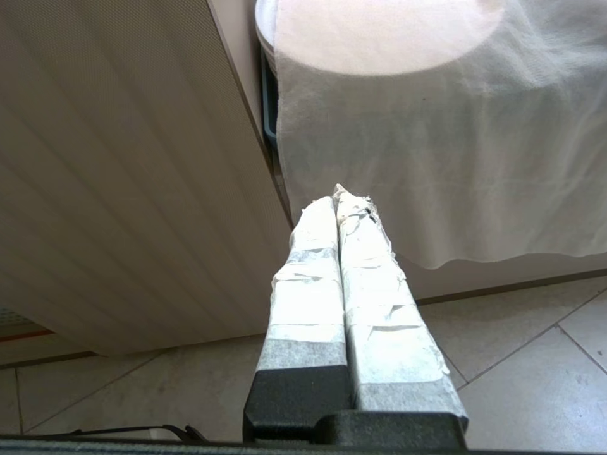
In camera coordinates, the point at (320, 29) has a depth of 37cm.
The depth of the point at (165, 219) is 42cm.
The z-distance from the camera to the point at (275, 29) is 38cm.
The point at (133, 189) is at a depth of 38cm.
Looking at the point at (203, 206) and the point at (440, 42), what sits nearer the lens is the point at (440, 42).
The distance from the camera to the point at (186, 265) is 50cm.
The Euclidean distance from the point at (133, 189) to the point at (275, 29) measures 20cm.
